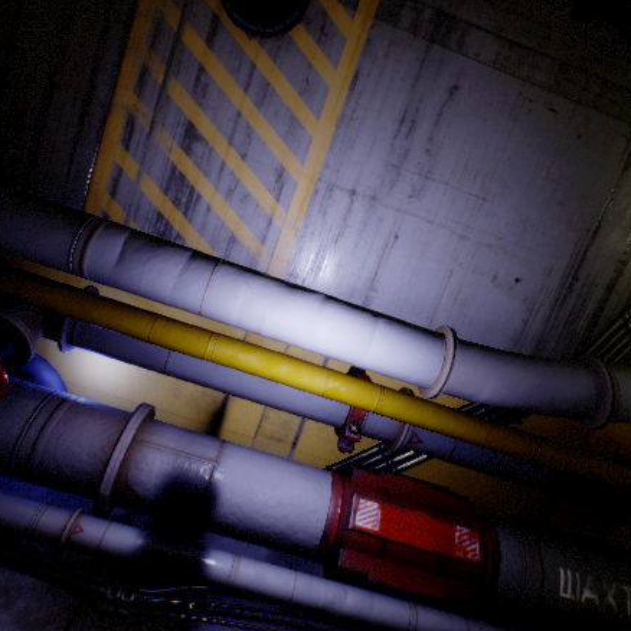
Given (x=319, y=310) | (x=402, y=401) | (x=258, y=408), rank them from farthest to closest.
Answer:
(x=258, y=408)
(x=402, y=401)
(x=319, y=310)

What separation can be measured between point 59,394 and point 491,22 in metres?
5.25

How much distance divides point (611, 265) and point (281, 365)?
12.0ft

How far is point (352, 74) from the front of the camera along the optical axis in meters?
4.23

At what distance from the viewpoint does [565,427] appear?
531cm

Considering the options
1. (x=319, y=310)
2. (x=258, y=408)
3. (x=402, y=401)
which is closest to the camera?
(x=319, y=310)

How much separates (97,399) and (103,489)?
1.52 m

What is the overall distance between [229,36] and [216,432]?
407 centimetres

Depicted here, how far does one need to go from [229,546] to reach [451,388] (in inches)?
96.1

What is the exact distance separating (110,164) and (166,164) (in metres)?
0.54

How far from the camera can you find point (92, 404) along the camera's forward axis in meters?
4.29

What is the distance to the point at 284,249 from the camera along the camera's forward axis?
4726 mm

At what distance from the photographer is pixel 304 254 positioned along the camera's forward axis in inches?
186

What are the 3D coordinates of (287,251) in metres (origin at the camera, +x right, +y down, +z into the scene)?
(-0.29, -0.68, 4.73)

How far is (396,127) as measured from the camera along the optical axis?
4.37 meters

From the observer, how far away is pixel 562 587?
438 centimetres

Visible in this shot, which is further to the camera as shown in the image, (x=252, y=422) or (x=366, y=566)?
(x=252, y=422)

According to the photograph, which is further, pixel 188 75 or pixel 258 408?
pixel 258 408

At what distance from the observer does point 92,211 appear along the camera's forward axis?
4621mm

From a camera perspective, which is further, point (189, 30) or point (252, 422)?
point (252, 422)

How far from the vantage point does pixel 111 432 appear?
4081 mm

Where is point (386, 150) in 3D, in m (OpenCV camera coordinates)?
(0.71, -1.66, 4.44)

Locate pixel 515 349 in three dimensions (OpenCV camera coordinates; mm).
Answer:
(2200, 356, 5035)
